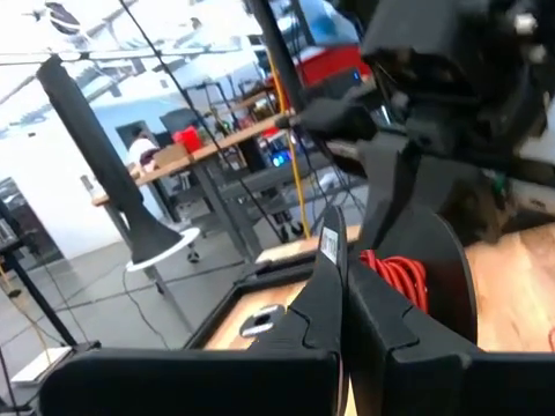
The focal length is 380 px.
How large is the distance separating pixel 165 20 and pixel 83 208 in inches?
108.39

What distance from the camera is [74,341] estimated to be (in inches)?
105.27

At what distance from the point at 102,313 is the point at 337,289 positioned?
3.897 meters

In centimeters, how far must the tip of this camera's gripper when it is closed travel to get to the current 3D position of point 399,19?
11.5

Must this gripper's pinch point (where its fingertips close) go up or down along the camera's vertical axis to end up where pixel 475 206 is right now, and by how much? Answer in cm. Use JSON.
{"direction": "up", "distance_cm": 2.1}

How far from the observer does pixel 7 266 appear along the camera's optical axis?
2.319 meters

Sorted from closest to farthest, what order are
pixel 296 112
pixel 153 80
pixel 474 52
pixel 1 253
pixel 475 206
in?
pixel 474 52 < pixel 475 206 < pixel 296 112 < pixel 1 253 < pixel 153 80

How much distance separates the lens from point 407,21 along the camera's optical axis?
0.152 metres

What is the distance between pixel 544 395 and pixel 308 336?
0.113 feet

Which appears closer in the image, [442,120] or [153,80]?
[442,120]

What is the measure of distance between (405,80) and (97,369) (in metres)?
0.181

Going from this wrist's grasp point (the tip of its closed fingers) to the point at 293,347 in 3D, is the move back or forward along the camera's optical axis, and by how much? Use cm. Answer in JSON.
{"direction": "back", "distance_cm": 5.1}

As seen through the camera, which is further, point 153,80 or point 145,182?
point 153,80

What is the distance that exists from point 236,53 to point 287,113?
4694 mm

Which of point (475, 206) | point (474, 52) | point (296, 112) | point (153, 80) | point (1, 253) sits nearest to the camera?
point (474, 52)

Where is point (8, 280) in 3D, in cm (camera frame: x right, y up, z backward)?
(-157.6, -42.6, -231.8)

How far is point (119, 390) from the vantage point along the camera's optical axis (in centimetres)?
3.5

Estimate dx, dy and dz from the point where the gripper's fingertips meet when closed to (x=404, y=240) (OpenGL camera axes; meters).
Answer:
(0.036, 0.006, -0.050)

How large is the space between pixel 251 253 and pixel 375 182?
2.555 m

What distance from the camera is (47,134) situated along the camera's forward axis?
5.170 metres

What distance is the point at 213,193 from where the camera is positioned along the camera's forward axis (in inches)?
102.78

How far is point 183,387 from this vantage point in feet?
0.113

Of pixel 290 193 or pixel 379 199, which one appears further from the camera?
pixel 290 193

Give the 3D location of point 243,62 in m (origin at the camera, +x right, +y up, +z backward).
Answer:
(-0.467, 2.043, -5.335)

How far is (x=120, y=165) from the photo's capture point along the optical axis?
1.802 meters

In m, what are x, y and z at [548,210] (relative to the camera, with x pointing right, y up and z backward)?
(0.118, -0.001, -0.152)

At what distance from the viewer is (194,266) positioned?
144.45 inches
